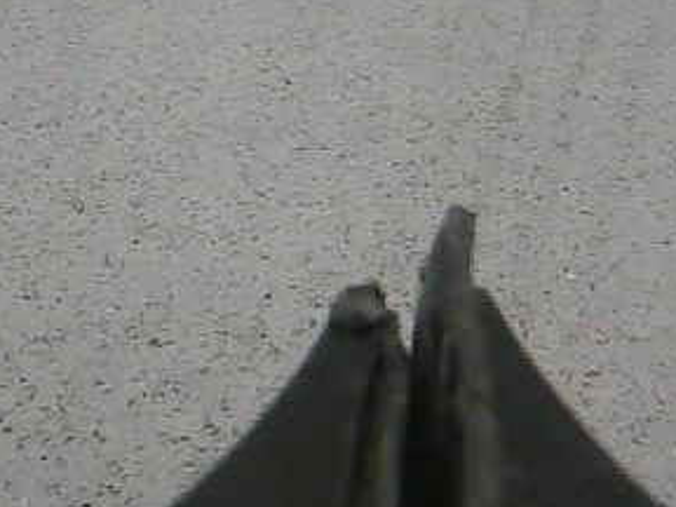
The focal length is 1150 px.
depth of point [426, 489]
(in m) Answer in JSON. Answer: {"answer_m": 0.103}
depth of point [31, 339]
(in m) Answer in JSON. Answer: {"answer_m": 0.371}
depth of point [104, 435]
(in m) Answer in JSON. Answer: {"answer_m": 0.340}
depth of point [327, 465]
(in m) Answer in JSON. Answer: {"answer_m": 0.084}
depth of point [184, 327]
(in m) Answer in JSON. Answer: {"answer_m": 0.378}
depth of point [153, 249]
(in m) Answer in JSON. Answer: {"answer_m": 0.410}
